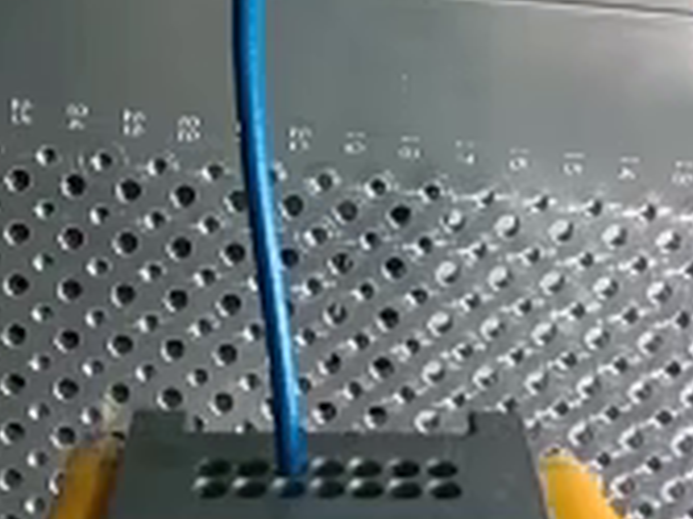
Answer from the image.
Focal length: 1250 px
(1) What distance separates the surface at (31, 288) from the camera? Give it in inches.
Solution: 18.2
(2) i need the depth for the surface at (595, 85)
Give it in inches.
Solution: 17.6
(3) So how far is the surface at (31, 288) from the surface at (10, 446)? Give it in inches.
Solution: 2.6
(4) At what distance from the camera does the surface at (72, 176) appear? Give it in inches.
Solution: 17.8
